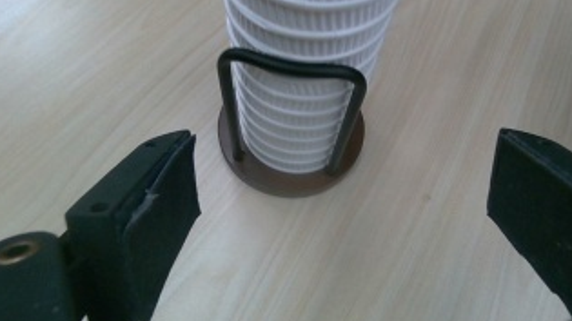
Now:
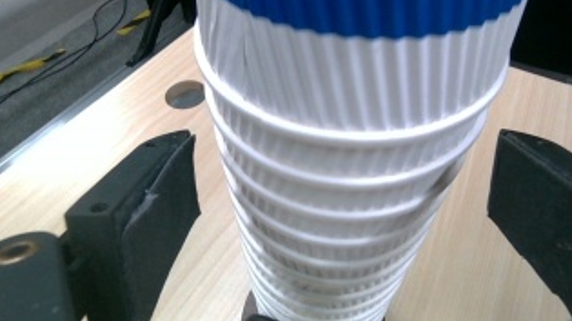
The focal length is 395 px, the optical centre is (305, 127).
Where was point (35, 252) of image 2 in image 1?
on the gripper
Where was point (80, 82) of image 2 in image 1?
out of view
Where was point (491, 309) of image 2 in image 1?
[465, 135]
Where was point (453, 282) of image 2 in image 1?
[432, 110]
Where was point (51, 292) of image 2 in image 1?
on the gripper
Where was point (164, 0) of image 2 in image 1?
out of view
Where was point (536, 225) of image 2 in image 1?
on the gripper
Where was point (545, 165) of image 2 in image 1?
on the gripper
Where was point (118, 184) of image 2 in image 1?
on the gripper
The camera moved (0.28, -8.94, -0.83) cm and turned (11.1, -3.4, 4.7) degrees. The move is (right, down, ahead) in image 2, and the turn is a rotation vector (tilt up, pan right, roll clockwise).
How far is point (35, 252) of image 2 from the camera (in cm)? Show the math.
Same point in image 1: it moves with the camera, so can't triangulate
Depth by eye ≈ 6.1 cm
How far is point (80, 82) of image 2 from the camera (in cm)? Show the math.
Same point in image 1: out of view, so can't triangulate
Depth by eye ≈ 149.2 cm
